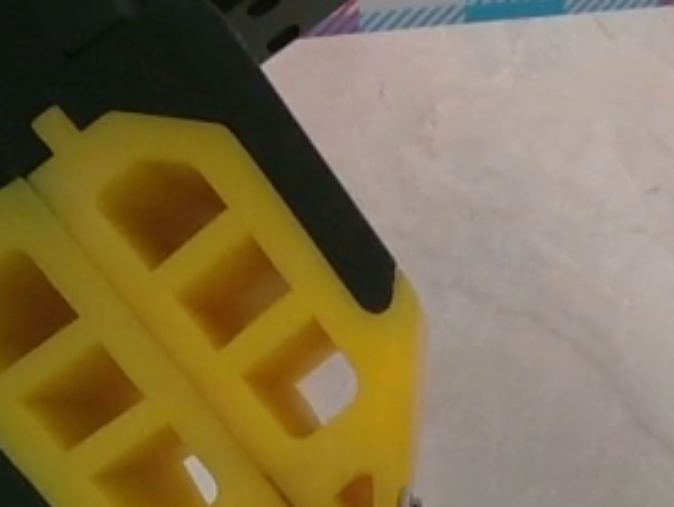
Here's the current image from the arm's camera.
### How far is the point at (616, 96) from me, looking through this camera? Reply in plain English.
Estimated at 61.5 centimetres.

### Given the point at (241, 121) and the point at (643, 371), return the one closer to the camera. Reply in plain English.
The point at (241, 121) sits closer.

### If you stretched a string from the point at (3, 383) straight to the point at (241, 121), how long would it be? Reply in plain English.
Close to 3.6 centimetres.

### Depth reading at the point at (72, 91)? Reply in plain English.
Roughly 9.7 centimetres.

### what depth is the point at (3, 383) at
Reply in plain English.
Depth: 10.0 centimetres.

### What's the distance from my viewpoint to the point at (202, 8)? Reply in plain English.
Somewhere near 9.7 centimetres.

